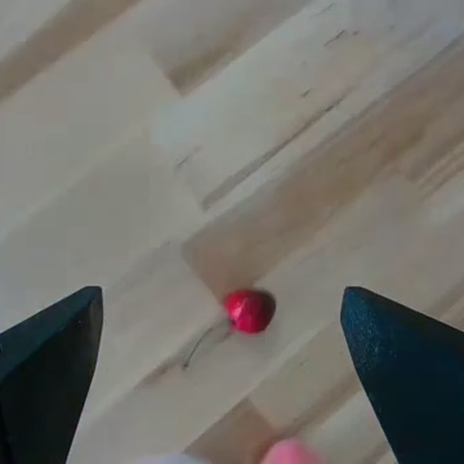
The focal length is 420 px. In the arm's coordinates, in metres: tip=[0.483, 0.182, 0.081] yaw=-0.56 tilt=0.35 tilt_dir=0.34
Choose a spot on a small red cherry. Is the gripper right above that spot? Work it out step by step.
Small red cherry: pixel (249, 303)
Where the gripper would land: (174, 261)
Error right in the image ≈ 0.037 m
Error up in the image ≈ -0.021 m
Image right, in the arm's axes = (cos(yaw), sin(yaw)) = (cos(-0.56), sin(-0.56)) = (0.847, -0.531)
Image up, in the arm's axes = (-sin(yaw), cos(yaw)) = (0.531, 0.847)
Move = error right × image right + error up × image up = 0.037 × (0.847, -0.531) + (-0.021) × (0.531, 0.847) = (0.020, -0.037) m
Goal = tip + move = (0.483, 0.182) + (0.020, -0.037) = (0.503, 0.145) m
Length of the move = √(0.020² + (-0.037)²) = 0.042 m
Lined up (within 0.02 m)? 0.042 ≥ 0.02, so no
